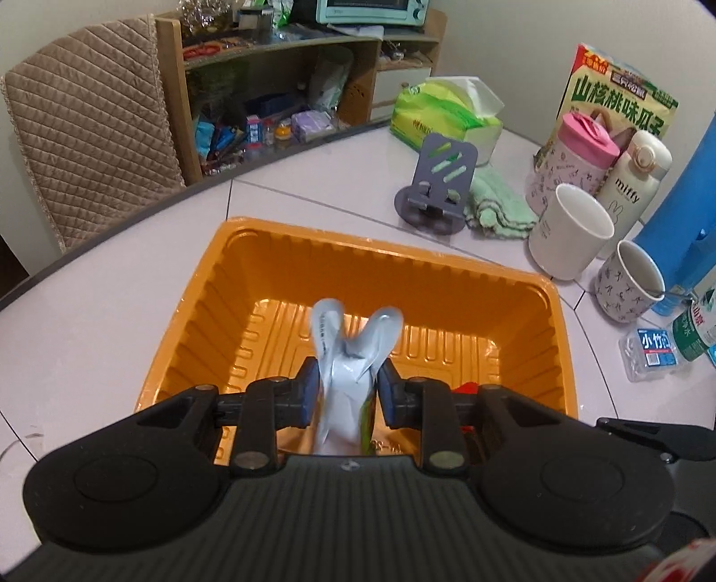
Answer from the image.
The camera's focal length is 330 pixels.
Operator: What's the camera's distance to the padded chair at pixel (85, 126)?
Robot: The padded chair at pixel (85, 126) sits about 57.5 centimeters away.
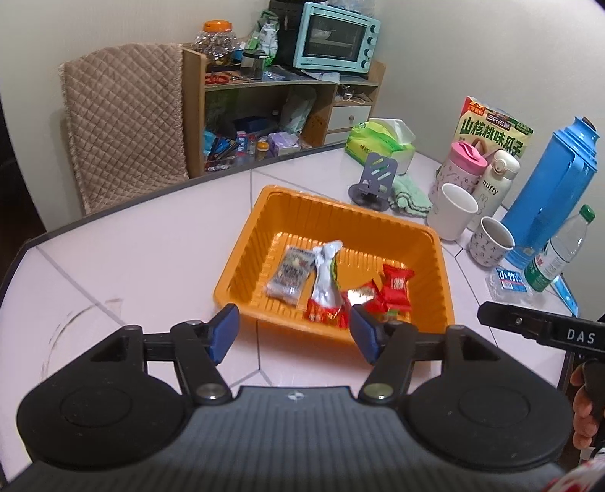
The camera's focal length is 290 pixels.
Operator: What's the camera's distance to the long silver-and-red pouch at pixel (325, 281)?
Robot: The long silver-and-red pouch at pixel (325, 281) sits about 36.4 centimeters away.
